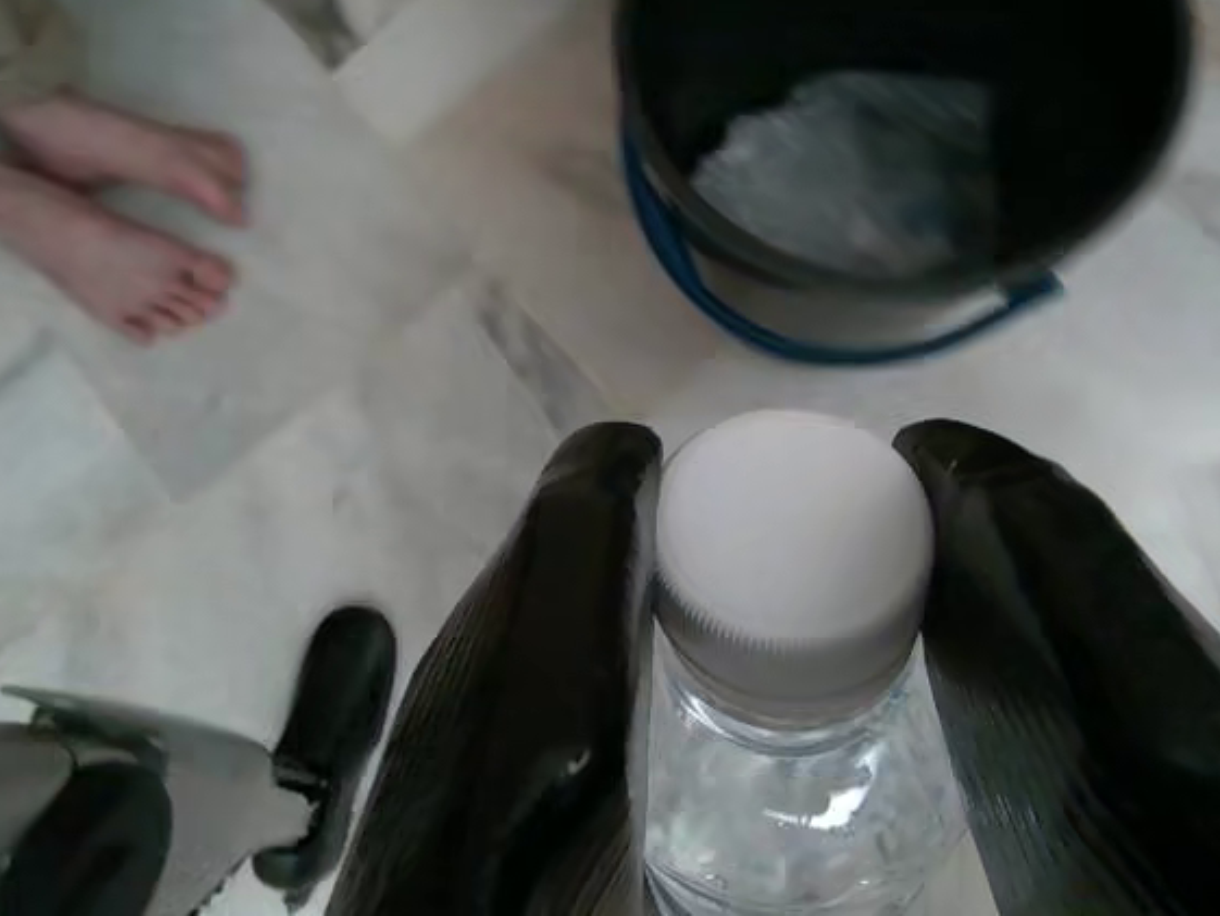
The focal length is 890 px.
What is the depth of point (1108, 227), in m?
0.436
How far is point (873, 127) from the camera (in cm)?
69.6
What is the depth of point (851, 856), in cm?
11.9
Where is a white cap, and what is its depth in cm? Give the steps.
Pixel: (792, 523)
Edge pixels: (794, 412), (794, 716)
Span in pixels = 716 - 412 = 304 px
Physical span: about 3.1 cm
Distance = focal length * physical span / span in pixels = 890 * 3.1 / 304 = 9.1 cm
